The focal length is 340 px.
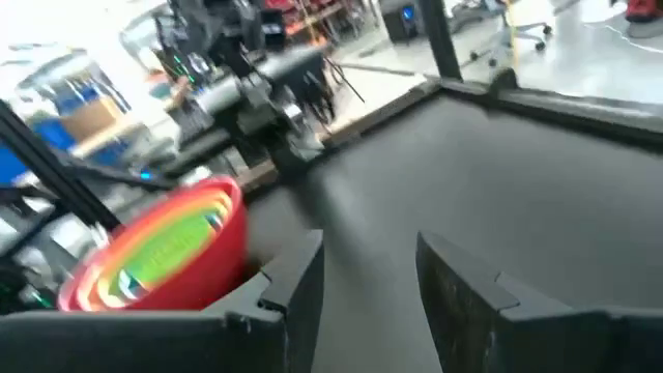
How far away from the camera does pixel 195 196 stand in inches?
19.97

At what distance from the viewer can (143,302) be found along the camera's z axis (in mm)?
315

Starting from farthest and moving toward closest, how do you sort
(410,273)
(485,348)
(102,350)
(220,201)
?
(220,201) > (410,273) > (485,348) > (102,350)

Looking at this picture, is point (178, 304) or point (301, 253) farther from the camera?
point (178, 304)

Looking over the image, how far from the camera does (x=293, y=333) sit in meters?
0.065

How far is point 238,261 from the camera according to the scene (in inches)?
16.05

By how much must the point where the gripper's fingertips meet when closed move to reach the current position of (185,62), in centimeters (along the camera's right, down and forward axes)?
(-22.7, -20.4, 38.6)

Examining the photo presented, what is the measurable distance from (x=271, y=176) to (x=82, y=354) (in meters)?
0.634

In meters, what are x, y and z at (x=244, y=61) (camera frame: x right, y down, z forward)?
(-0.138, -0.200, 0.530)

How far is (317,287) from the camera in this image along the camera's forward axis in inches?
3.48

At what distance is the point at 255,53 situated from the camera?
520mm

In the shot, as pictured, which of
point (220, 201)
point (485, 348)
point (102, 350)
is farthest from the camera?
point (220, 201)

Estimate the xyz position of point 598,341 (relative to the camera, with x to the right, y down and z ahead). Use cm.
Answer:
(3.1, 1.8, 3.9)

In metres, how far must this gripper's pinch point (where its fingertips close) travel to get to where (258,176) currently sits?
0.564

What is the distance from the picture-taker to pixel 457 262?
79 millimetres

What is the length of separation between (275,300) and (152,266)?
1.571ft

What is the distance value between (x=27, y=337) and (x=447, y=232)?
350 mm

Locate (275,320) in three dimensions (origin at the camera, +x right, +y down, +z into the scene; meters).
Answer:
(-0.009, 0.022, 0.056)

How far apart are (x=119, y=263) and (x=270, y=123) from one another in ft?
1.022

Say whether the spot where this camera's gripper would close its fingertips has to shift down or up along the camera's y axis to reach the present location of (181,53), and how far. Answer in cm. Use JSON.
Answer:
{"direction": "up", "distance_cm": 22.0}

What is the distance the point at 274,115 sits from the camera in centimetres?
56.9

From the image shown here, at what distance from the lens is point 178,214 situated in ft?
1.675

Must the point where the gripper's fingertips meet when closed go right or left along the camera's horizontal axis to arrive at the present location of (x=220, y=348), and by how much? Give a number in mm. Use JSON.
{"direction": "left", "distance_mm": 22}

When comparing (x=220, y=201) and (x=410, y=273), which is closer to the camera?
(x=410, y=273)

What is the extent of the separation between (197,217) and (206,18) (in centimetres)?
30.9

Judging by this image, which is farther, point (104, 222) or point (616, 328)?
point (104, 222)

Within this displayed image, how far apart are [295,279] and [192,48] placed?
53.3 centimetres
